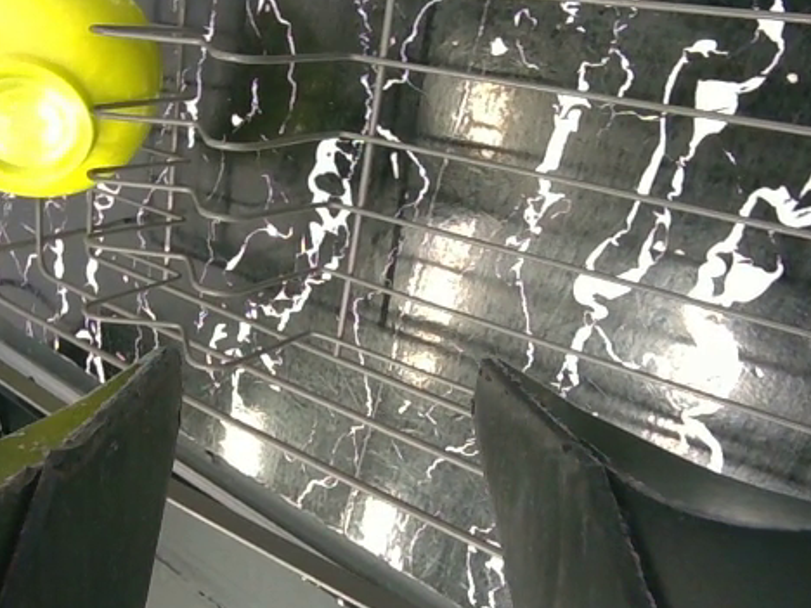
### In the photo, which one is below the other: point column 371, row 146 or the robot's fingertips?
The robot's fingertips.

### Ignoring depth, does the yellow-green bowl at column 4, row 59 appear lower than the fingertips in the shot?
No.

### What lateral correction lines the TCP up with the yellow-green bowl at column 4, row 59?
Left 12.1 cm.

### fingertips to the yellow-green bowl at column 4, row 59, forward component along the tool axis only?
Approx. 14.7 cm.

